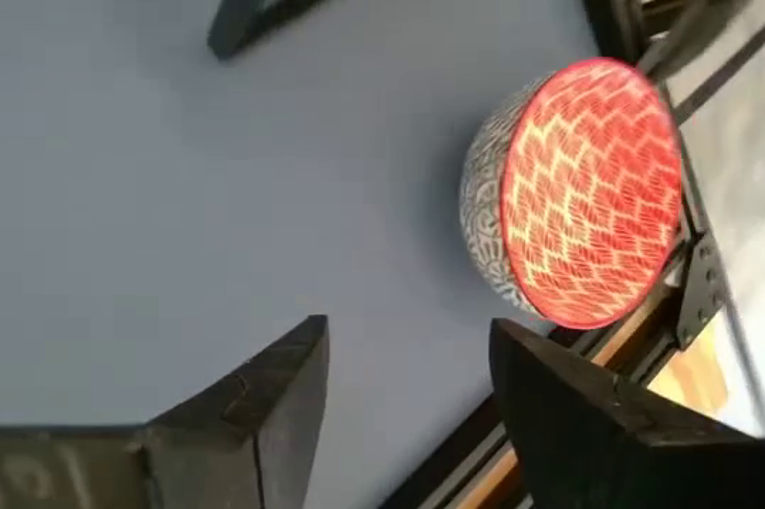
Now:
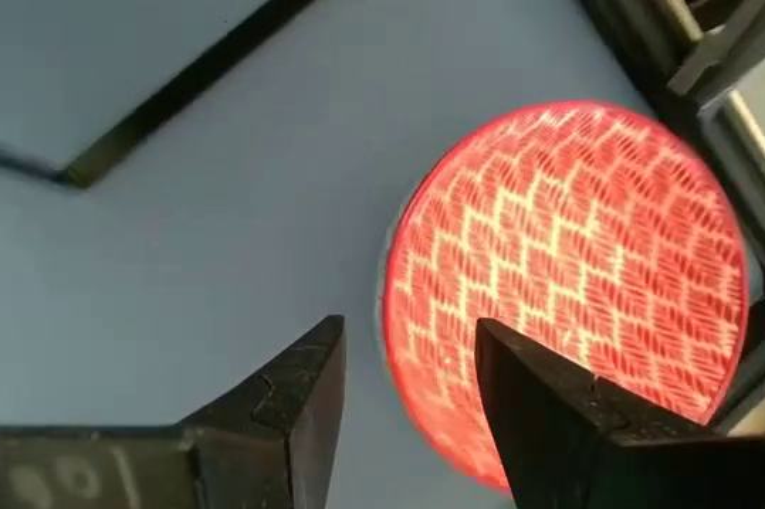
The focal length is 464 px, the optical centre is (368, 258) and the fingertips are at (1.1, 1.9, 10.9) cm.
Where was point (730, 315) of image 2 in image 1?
[667, 220]
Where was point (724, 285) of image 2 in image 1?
[666, 201]
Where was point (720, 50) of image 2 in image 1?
[663, 53]
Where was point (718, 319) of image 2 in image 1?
[660, 223]
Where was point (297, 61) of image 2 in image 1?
out of view
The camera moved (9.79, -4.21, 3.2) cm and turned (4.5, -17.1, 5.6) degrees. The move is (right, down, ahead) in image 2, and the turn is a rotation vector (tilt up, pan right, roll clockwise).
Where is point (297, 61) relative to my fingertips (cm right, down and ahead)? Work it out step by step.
Match in image 1: out of view, so can't triangulate
Depth ≈ 15.4 cm
Right of the camera = (x - centre x) · depth / focal length = (297 - 368) · 15.4 / 464 = -2.4 cm
Down from the camera = (y - centre y) · depth / focal length = (61 - 258) · 15.4 / 464 = -6.5 cm
From the fingertips = (right, down, depth) - fingertips = (-2.4, -6.5, 15.4) - (1.1, 1.9, 10.9) = (-3.5, -8.4, 4.5) cm
Would closing now pinch that exact spot? no
